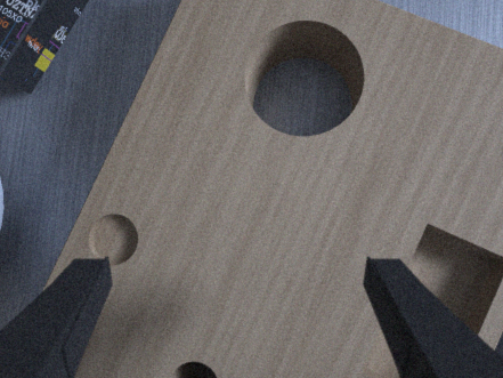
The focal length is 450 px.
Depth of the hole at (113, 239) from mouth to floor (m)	0.004
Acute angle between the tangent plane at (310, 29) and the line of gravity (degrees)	0
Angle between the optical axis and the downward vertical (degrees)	8
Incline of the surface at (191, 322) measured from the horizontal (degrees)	0
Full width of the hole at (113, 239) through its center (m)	0.018
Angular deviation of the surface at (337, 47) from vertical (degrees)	0
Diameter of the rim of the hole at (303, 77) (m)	0.041
